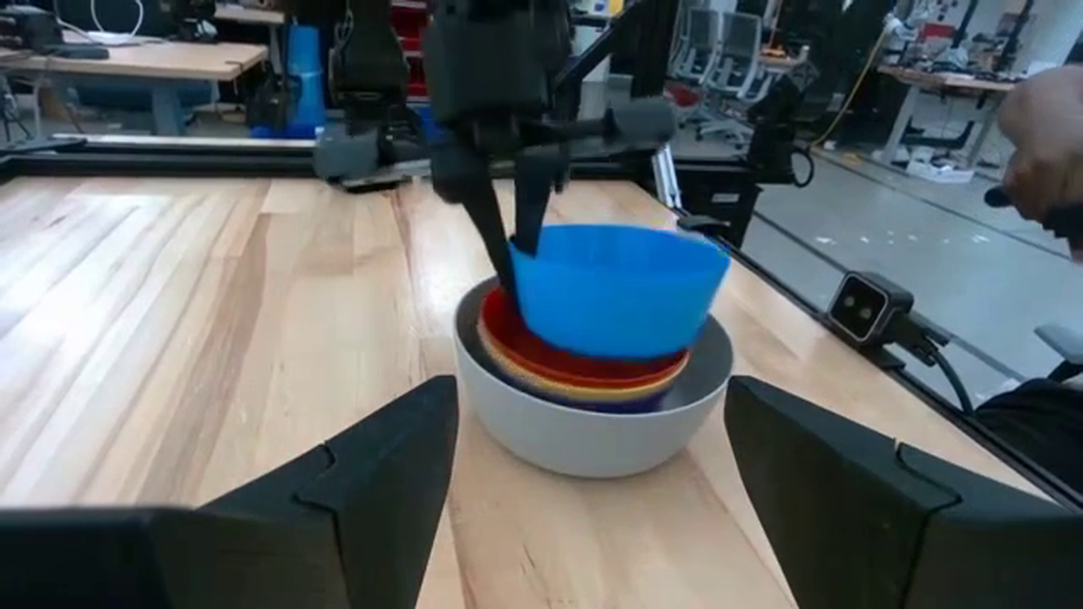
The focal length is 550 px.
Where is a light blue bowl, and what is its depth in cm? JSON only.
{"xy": [613, 288], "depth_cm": 23.9}
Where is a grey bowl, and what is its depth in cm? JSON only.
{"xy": [593, 425], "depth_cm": 25.3}
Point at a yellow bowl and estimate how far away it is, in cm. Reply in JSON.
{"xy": [584, 391], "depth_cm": 25.7}
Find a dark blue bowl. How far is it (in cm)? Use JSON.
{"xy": [637, 405], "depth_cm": 26.5}
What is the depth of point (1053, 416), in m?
0.37
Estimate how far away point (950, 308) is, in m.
2.48
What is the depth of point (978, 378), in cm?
203.4
